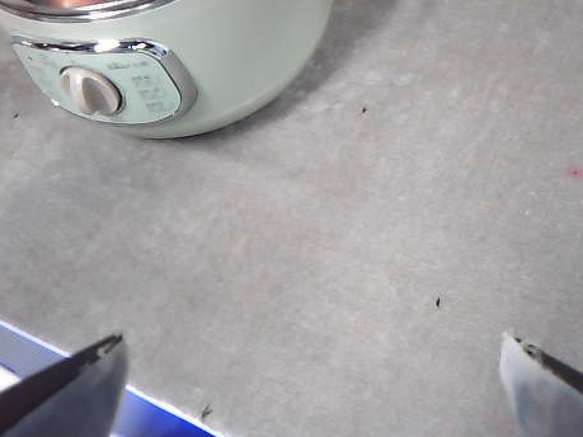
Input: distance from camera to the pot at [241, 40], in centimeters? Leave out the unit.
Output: 37.6
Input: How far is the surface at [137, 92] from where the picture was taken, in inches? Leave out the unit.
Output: 14.9
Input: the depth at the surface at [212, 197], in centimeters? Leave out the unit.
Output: 42.8
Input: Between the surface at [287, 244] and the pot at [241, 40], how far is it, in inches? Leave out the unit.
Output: 5.4
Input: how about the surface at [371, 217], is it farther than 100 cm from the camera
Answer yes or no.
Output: no
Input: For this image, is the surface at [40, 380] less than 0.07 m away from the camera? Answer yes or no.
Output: no
